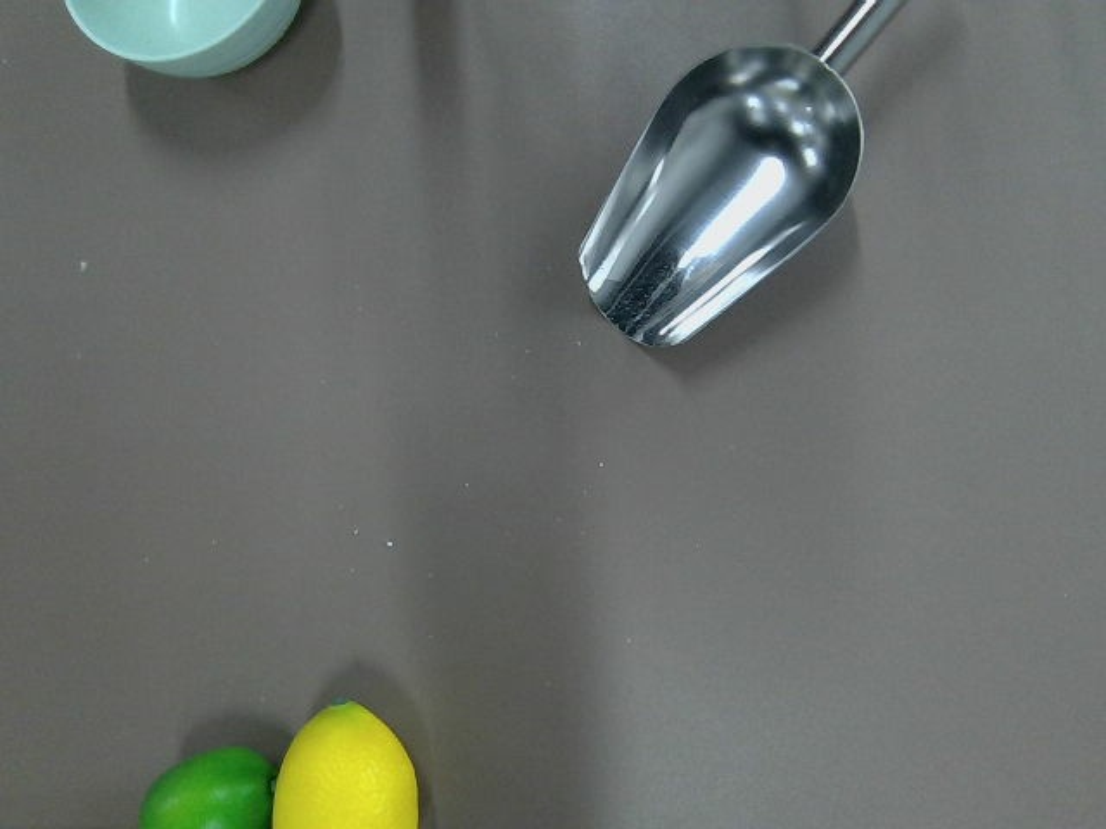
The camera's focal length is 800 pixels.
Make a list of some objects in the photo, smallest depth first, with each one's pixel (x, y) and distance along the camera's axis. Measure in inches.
- yellow lemon: [344, 769], 14.2 in
- green lime: [222, 788], 15.0 in
- metal scoop: [754, 152], 15.1 in

